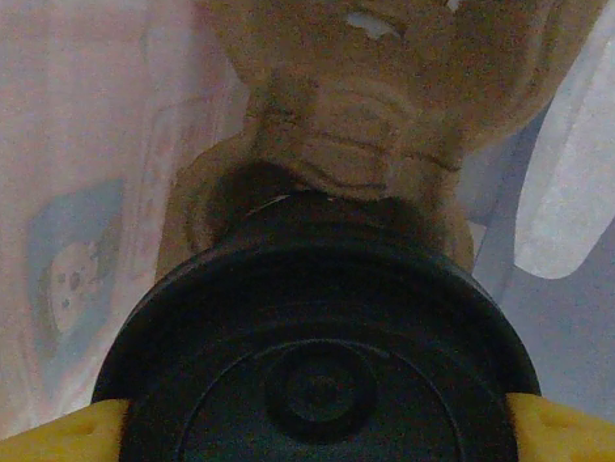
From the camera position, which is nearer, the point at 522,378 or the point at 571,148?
the point at 522,378

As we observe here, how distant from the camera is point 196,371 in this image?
7.5 centimetres

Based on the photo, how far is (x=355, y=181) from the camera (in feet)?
0.373

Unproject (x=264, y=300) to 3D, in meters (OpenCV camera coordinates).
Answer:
(-0.006, 0.010, 0.077)

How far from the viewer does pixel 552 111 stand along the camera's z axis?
188mm

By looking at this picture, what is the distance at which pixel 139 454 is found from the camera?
0.255 ft

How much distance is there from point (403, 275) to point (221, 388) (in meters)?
0.033

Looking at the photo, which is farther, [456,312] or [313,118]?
[313,118]

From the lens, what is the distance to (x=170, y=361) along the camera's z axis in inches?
3.03

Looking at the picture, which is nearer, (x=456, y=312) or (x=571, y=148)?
(x=456, y=312)

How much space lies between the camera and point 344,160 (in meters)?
0.113

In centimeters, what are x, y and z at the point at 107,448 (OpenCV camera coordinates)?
(-3.1, 3.4, 7.9)

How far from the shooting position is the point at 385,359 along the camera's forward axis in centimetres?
7.6

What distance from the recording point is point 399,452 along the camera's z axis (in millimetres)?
80

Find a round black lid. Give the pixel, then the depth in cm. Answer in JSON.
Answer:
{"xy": [319, 352], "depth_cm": 7.7}

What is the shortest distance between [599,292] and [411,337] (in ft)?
0.579

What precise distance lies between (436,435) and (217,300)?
1.58 inches

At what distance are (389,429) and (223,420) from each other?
26mm
